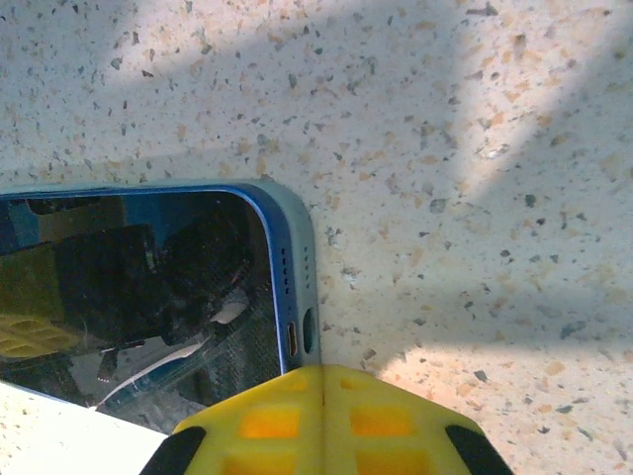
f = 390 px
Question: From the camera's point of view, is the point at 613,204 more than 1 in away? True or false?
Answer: true

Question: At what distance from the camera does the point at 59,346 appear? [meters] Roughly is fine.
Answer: about 0.13 m

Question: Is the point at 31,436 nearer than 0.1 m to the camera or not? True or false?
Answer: false

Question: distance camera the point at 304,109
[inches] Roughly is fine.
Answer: about 4 in

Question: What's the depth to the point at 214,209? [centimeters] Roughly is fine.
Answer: about 10 cm

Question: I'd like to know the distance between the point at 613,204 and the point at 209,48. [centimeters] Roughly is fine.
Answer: about 10 cm

